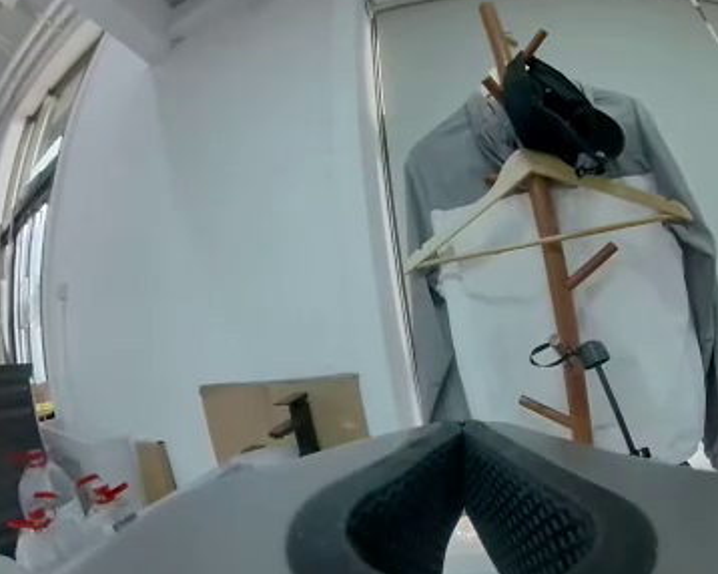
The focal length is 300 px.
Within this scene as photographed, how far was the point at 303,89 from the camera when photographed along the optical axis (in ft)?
3.429

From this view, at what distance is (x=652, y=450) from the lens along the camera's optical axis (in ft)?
0.948

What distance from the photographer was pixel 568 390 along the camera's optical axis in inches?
14.08

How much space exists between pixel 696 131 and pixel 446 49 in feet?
3.793

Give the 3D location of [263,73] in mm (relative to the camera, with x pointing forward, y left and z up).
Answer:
(1144, 447, 859)

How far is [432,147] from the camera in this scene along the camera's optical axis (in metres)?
0.507

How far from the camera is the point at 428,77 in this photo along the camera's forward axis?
1.077 meters

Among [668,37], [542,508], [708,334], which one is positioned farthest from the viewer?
[668,37]

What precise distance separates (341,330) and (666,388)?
77.8 cm

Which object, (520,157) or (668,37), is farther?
(668,37)

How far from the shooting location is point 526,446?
79mm

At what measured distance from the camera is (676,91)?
2.170ft

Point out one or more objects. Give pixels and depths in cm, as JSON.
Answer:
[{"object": "pole", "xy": [560, 285], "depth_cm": 36.3}]

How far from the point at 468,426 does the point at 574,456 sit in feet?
0.125

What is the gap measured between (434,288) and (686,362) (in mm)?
422

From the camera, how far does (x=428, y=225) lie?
49.3 centimetres

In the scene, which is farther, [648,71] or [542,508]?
[648,71]

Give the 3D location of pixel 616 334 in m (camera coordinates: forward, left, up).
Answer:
(0.331, -0.365, -0.077)
